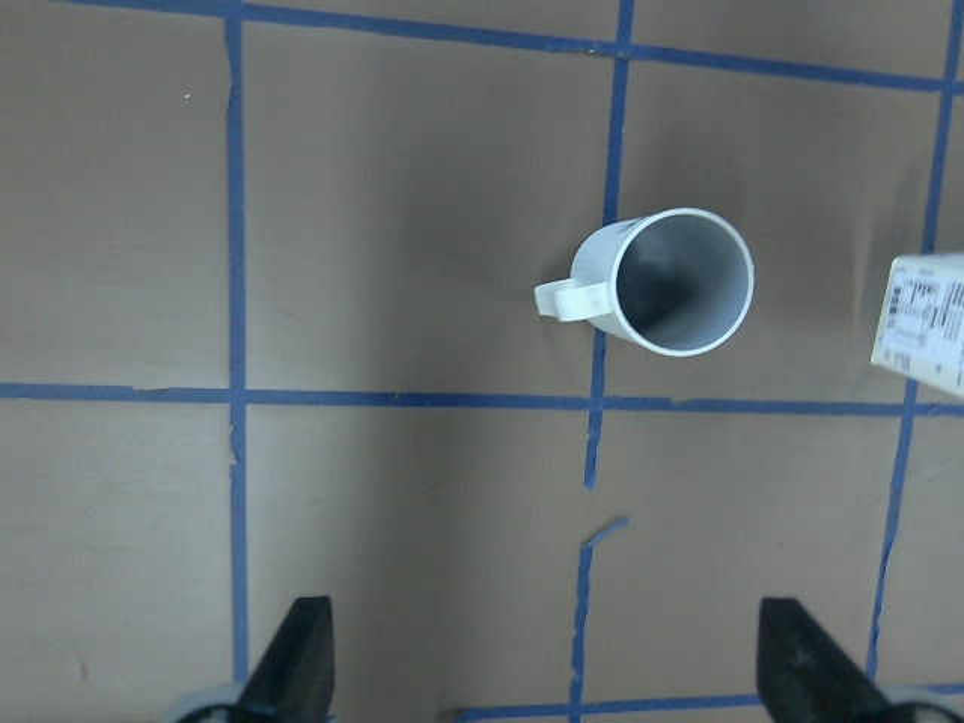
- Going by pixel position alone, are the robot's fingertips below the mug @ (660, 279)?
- Yes.
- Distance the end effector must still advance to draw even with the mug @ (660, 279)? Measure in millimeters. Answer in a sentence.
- Along where the gripper points, the separation between its tips and the mug @ (660, 279) is 327 mm.
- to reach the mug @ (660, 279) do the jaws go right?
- Yes
